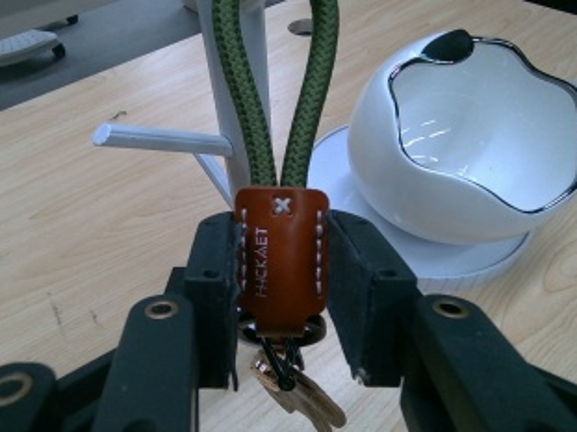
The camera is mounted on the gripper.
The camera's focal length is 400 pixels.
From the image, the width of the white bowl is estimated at 5 inches.
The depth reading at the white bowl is 11 inches.
